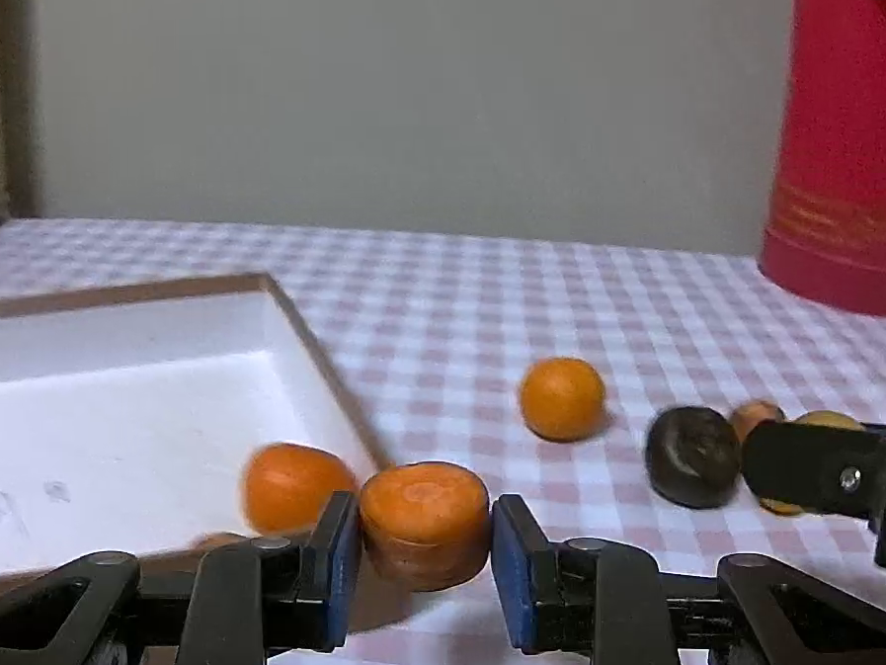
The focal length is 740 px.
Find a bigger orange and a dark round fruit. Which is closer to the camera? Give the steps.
Bigger orange: at (287, 482), depth ≈ 23.2 cm
Dark round fruit: at (693, 447), depth ≈ 27.6 cm
Compare the depths: 23.2 < 27.6
Closer to the camera: bigger orange
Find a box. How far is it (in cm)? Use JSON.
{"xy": [51, 429], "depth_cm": 30.3}
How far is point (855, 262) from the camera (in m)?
0.48
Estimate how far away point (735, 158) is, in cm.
59.3
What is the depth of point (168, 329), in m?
0.36
